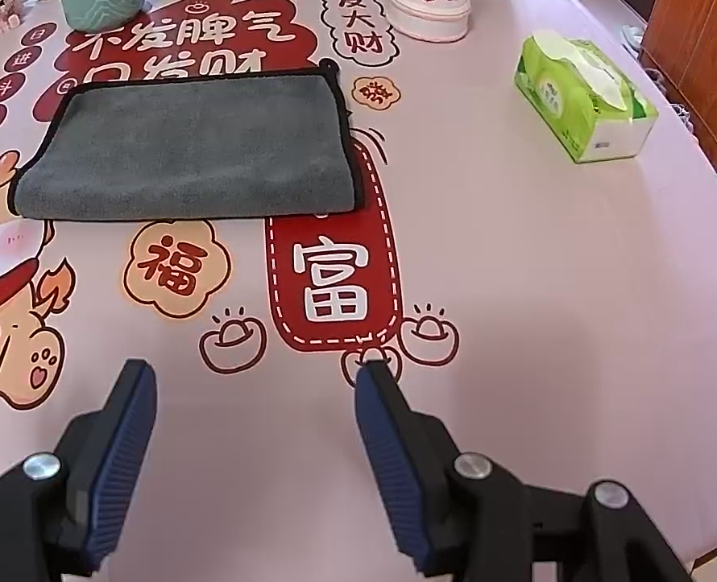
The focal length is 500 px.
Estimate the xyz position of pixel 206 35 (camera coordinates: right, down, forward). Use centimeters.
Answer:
(-17.3, -30.9, 51.5)

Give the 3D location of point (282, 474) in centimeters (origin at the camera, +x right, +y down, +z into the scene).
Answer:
(-4.2, 11.1, 28.0)

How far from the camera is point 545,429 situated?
12.22 inches

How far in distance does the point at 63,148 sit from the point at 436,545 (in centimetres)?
45.2

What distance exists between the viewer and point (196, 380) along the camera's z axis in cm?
30.4

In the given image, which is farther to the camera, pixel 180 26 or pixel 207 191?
pixel 180 26

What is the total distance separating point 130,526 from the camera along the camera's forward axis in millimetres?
249

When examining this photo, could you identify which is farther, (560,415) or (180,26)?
(180,26)

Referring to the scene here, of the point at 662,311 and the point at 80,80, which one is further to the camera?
the point at 80,80

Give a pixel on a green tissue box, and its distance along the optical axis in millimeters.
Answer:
(583, 96), 400 millimeters

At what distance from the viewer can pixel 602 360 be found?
13.39 inches

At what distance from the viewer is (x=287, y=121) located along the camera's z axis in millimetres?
419

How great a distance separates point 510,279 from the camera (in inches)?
14.52

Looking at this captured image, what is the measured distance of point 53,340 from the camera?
0.303m

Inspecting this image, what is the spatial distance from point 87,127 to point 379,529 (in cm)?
42.5

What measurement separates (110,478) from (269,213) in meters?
0.310

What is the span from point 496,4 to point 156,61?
1.592 ft

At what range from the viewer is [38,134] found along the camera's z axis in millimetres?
409
